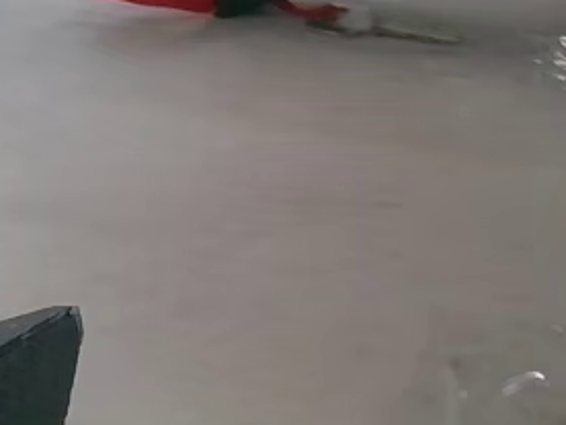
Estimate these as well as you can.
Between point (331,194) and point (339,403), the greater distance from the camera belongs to point (331,194).
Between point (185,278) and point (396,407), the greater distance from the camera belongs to point (185,278).
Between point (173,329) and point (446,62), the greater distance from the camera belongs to point (446,62).
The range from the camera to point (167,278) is 6.8 inches.
